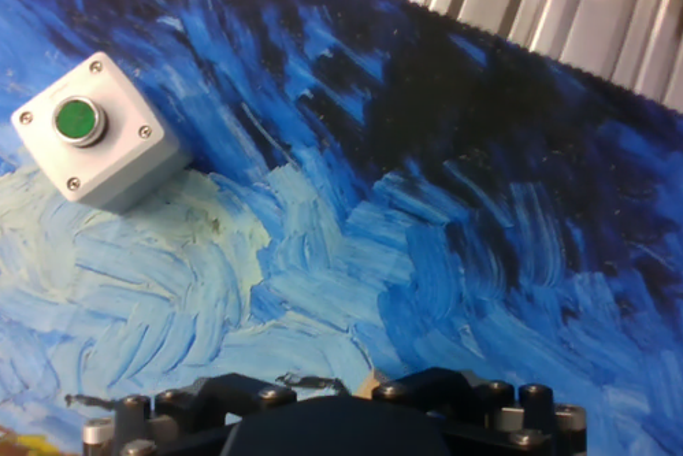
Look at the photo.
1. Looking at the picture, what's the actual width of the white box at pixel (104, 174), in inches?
2.8 inches.
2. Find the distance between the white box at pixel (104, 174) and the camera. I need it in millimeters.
363 millimeters.
